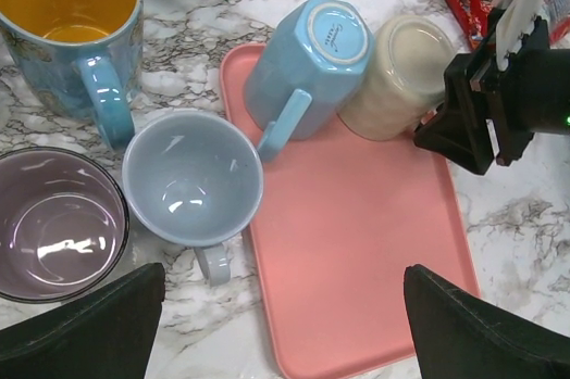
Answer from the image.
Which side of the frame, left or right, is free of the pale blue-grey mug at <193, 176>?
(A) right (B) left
A

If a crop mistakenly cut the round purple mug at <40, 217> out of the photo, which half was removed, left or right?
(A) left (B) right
A

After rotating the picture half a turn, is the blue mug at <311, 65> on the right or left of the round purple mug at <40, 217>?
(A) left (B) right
A

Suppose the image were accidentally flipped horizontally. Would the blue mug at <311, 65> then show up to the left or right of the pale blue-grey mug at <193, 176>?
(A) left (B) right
A

